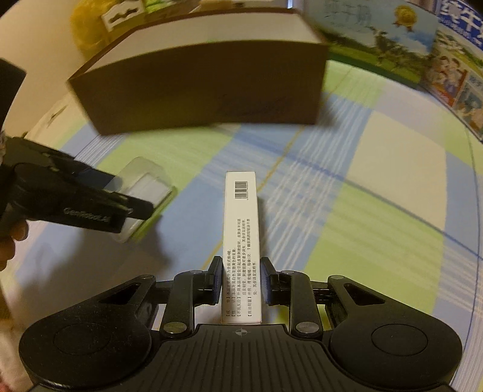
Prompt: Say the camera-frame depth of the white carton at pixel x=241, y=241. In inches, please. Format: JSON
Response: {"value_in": 5.6}

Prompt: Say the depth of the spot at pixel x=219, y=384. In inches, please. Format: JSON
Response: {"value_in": 1.5}

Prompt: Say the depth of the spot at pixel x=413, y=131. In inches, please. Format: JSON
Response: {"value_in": 10.6}

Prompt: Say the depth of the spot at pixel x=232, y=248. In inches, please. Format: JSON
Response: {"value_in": 5.5}

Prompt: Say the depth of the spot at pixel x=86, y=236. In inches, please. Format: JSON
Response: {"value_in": 8.4}

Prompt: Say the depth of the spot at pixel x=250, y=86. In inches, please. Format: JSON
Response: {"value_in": 9.2}

